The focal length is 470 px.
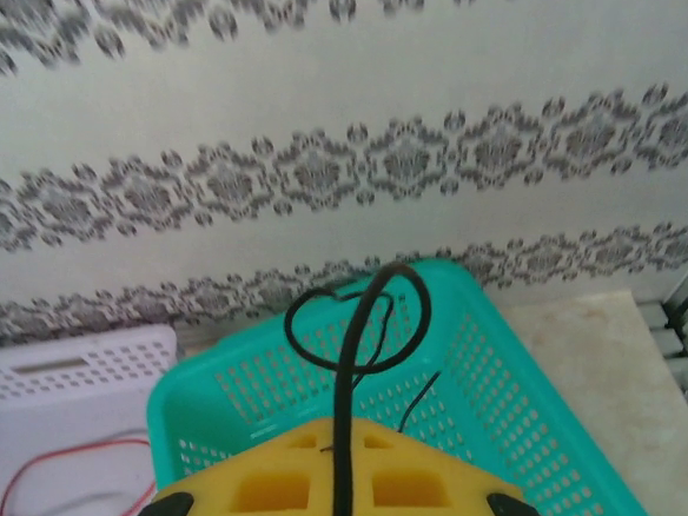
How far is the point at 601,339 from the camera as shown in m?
0.429

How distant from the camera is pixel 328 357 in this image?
394mm

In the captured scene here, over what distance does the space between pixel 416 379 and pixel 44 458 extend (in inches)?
13.80

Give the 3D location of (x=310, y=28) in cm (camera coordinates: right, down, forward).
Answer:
(-1.7, -11.6, 23.5)

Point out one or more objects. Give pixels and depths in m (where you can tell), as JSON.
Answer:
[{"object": "teal basket", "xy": [528, 381], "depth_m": 0.310}, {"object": "black cable", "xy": [357, 333]}]

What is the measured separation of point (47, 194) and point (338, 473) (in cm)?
32.1

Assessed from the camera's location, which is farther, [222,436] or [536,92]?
[222,436]

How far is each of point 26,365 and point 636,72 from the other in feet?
1.666

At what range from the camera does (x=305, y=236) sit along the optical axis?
36.0 cm

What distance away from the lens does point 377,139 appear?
0.292m

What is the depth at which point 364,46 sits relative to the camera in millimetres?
244

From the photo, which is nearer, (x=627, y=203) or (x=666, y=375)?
(x=627, y=203)

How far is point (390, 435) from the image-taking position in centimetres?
8.1

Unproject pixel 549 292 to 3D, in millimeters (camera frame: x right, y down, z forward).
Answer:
(198, 34, 446)

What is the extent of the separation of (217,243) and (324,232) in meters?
0.084

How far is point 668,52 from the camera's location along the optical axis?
255 mm

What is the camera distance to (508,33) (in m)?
0.243
